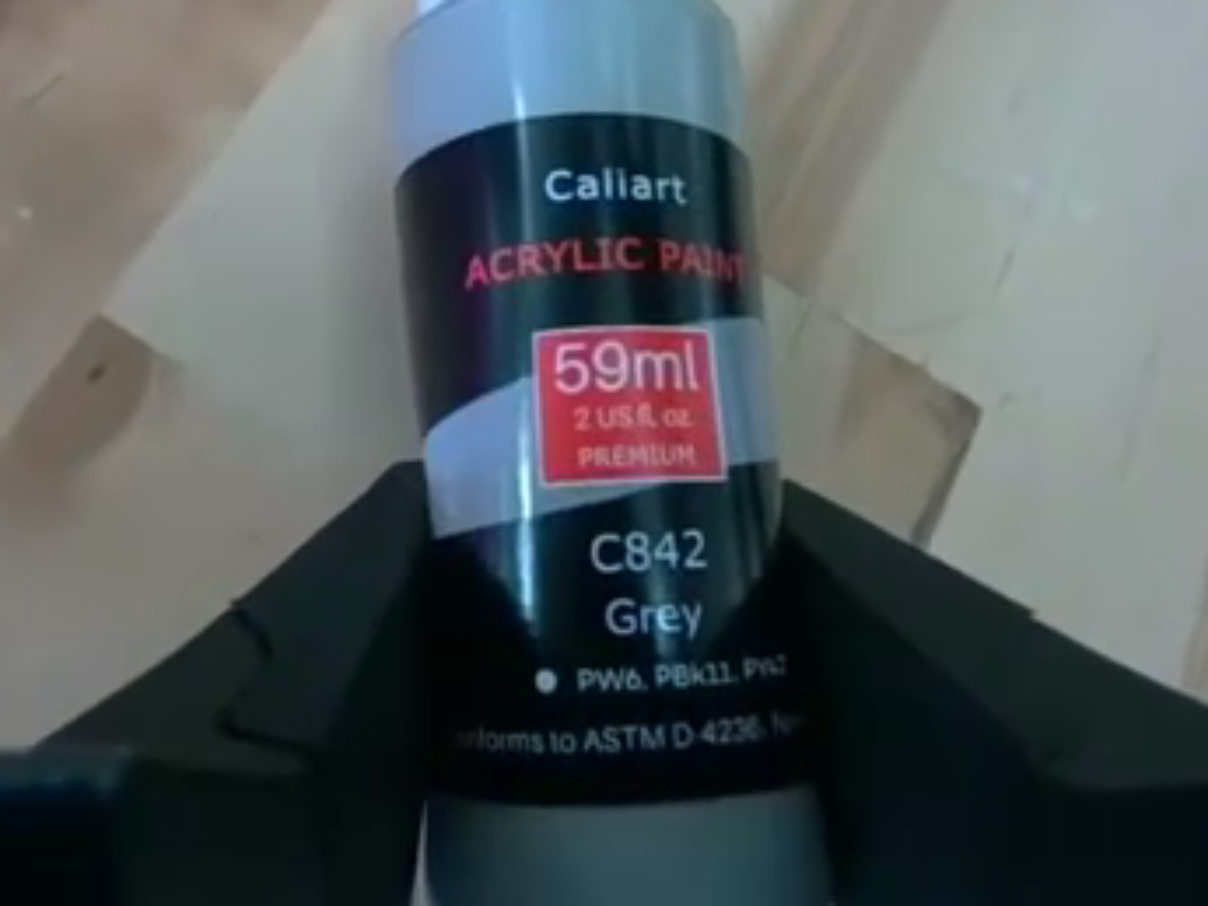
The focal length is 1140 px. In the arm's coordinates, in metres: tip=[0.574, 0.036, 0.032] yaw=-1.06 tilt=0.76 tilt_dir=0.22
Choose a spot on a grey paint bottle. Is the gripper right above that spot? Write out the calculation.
Grey paint bottle: at (586, 348)
Where the gripper would land: (598, 519)
Offset right in the picture ≈ -0.010 m
Offset up in the picture ≈ 0.008 m
Picture right, in the arm's axes = (cos(yaw), sin(yaw)) = (cos(-1.06), sin(-1.06)) = (0.489, -0.872)
Picture up, in the arm's axes = (-sin(yaw), cos(yaw)) = (0.872, 0.489)
Move = offset right × picture right + offset up × picture up = -0.010 × (0.489, -0.872) + 0.008 × (0.872, 0.489) = (0.002, 0.013) m
Target = tip + move = (0.574, 0.036) + (0.002, 0.013) = (0.576, 0.049) m
Distance to move = √(0.002² + 0.013²) = 0.013 m
Lined up (within 0.02 m)? 0.013 < 0.02, so yes
